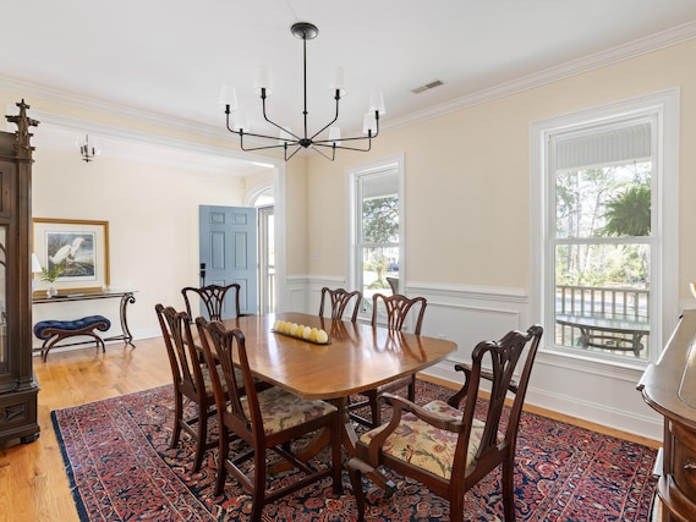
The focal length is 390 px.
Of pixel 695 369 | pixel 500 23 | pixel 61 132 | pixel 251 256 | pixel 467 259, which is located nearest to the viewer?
pixel 695 369

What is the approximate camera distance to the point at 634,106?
8.66 ft

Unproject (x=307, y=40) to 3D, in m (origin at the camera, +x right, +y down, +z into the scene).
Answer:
(-0.27, -1.50, 2.65)

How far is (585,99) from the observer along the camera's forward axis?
288 cm

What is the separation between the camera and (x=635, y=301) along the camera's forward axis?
277cm

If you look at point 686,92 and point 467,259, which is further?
point 467,259

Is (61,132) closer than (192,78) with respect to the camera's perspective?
No

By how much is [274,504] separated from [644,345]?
2709mm

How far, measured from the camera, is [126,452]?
99.3 inches

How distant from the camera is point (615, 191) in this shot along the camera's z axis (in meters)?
2.84

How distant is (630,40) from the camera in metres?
2.58

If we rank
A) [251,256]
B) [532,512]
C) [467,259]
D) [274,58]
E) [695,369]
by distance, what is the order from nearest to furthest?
[695,369]
[532,512]
[274,58]
[467,259]
[251,256]

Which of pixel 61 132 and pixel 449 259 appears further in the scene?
pixel 61 132

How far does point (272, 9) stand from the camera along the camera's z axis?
2300 millimetres

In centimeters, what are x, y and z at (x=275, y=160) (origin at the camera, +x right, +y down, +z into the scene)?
(-91, -128, 498)

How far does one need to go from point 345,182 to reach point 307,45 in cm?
218

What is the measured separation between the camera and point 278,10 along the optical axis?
91.1 inches

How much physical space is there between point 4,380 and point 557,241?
4094 mm

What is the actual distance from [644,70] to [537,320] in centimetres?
196

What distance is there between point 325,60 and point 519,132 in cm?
170

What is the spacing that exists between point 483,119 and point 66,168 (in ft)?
17.1

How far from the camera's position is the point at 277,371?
191cm

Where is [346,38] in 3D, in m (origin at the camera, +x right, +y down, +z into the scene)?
(0.00, -1.50, 2.61)
